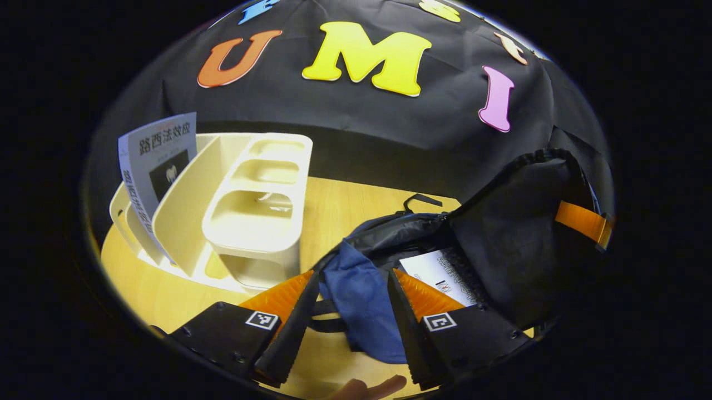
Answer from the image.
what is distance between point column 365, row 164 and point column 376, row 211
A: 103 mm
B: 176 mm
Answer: B
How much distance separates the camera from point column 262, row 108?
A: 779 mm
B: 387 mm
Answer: B
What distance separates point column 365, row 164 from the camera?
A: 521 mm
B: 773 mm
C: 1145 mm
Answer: A
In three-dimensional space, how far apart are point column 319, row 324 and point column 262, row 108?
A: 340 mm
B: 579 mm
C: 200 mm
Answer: B
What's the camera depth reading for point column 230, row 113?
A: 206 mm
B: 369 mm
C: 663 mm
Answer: B
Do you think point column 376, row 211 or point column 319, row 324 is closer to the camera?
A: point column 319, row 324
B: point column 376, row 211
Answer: A
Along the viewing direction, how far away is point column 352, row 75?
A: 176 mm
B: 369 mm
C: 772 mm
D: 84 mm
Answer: B
